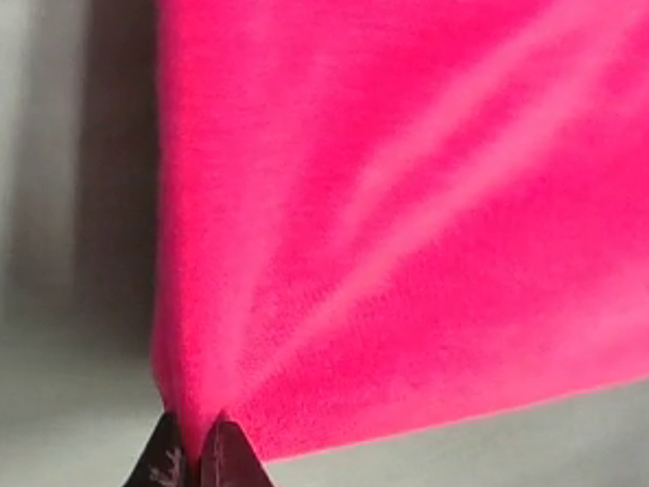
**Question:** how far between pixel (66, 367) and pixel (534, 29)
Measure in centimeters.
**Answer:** 10.6 cm

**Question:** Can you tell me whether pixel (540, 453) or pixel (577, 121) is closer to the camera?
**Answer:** pixel (577, 121)

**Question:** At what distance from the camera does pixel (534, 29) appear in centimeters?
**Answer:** 17.0 cm

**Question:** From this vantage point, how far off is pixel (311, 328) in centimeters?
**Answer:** 15.6 cm

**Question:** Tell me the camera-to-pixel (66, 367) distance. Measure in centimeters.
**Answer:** 14.0 cm

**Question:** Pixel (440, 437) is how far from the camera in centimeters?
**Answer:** 22.8 cm

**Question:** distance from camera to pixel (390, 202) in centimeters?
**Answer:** 16.0 cm

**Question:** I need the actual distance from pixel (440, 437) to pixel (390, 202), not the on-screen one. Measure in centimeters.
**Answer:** 9.2 cm

